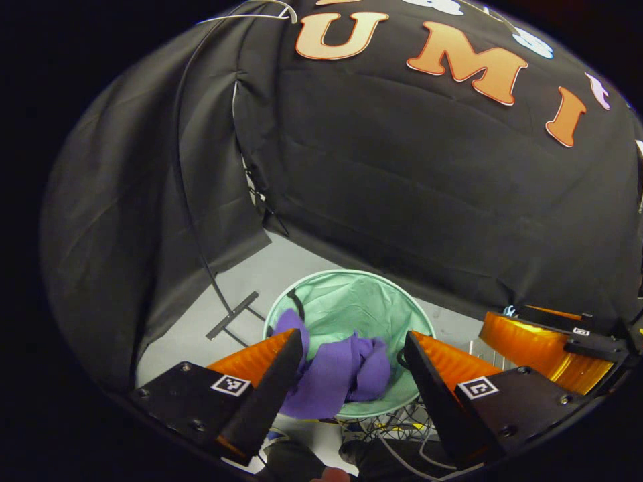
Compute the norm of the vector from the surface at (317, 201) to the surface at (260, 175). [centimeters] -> 29.0 cm
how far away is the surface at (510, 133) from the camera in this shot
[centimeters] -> 36.3 cm
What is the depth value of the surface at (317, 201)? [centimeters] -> 85.1 cm
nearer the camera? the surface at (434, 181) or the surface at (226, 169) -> the surface at (434, 181)
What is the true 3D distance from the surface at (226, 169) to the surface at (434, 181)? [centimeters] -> 78.3 cm
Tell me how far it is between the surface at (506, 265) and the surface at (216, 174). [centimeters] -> 124.8 cm
